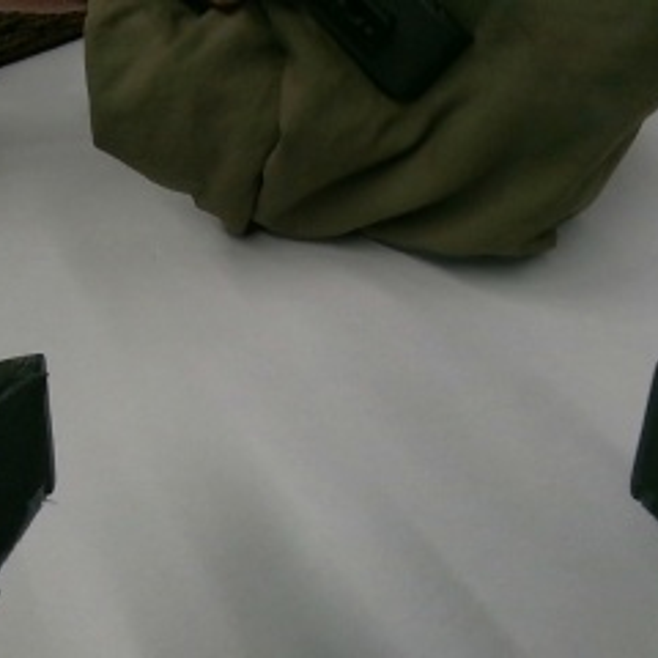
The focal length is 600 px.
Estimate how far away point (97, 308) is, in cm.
20.8
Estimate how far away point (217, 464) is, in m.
0.162
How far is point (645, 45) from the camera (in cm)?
13.3
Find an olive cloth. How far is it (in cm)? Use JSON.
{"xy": [239, 111], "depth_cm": 17.5}
